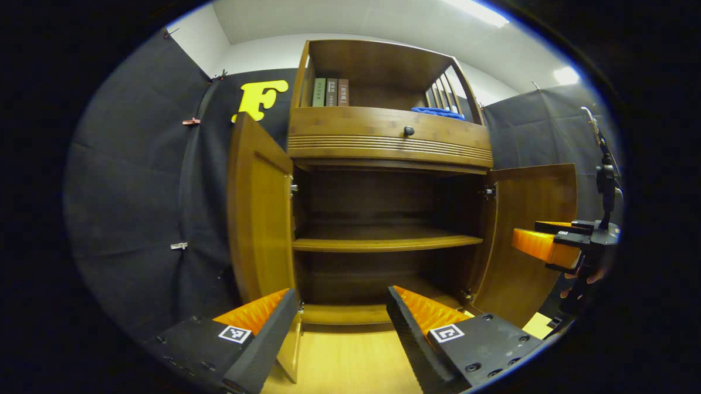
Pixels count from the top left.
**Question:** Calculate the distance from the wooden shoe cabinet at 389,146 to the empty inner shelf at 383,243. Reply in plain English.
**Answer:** Measured in 3D, the distance from the wooden shoe cabinet at 389,146 to the empty inner shelf at 383,243 is 27.5 centimeters.

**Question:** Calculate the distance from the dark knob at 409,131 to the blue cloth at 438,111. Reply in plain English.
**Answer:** Measured in 3D, the distance from the dark knob at 409,131 to the blue cloth at 438,111 is 23.4 centimeters.

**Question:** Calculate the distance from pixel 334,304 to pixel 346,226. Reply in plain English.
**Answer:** Measured in 3D, the distance from pixel 334,304 to pixel 346,226 is 34.9 centimeters.

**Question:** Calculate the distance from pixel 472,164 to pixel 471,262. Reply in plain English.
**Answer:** Measured in 3D, the distance from pixel 472,164 to pixel 471,262 is 35.1 centimeters.

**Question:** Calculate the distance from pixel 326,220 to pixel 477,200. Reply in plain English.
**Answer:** Measured in 3D, the distance from pixel 326,220 to pixel 477,200 is 57.9 centimeters.

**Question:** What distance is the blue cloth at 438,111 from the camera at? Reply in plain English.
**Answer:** The depth of the blue cloth at 438,111 is 51.7 centimeters.

